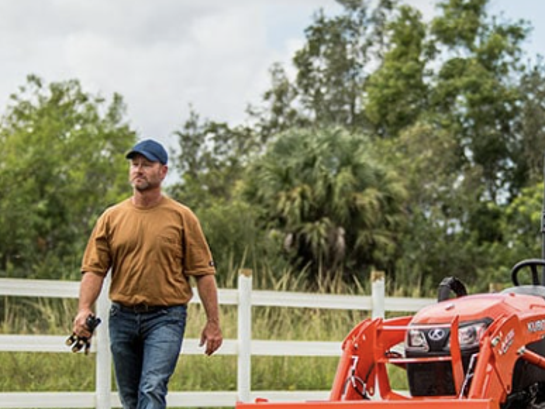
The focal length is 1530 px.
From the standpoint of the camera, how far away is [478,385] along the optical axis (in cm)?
784

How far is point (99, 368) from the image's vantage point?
13224 millimetres

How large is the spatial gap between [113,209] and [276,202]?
24.3 m

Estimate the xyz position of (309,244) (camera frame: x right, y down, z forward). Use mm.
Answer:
(784, 859, 32869)

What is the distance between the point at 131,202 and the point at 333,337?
8.94 metres

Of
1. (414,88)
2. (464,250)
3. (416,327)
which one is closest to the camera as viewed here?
(416,327)

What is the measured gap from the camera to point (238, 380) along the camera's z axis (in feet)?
47.1

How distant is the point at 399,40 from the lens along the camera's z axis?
167 ft

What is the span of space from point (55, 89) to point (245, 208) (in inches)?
615

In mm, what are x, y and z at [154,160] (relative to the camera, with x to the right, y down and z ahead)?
(-668, -250, 8794)

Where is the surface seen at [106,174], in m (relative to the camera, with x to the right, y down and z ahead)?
(-4.75, -0.86, 44.58)

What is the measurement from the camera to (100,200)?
41.9 meters

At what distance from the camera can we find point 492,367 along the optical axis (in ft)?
26.0

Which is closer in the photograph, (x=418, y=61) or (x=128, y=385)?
(x=128, y=385)

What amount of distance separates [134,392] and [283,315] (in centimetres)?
918

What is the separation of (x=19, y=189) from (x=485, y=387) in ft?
98.5

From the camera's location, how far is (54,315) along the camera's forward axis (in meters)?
17.4

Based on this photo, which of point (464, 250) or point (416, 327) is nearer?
point (416, 327)

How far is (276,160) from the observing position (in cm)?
3324

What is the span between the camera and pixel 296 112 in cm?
5327

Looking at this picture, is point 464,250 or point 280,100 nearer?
point 464,250

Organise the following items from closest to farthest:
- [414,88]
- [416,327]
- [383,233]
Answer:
[416,327], [383,233], [414,88]

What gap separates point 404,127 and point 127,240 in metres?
41.6
